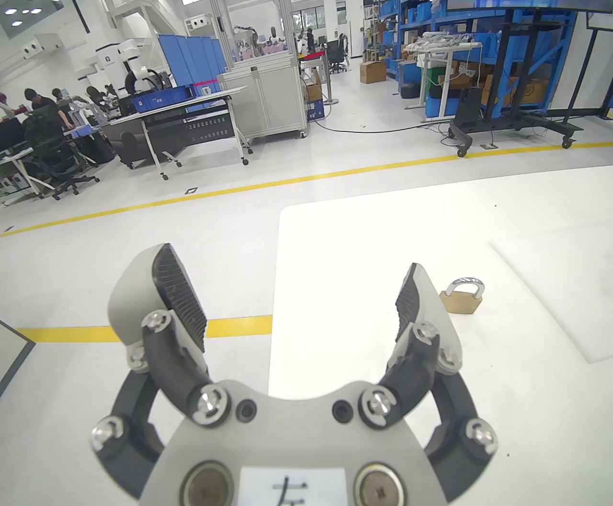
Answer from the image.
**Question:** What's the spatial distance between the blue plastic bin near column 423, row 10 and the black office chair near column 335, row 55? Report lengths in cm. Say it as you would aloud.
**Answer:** Three hundred fifteen centimetres.

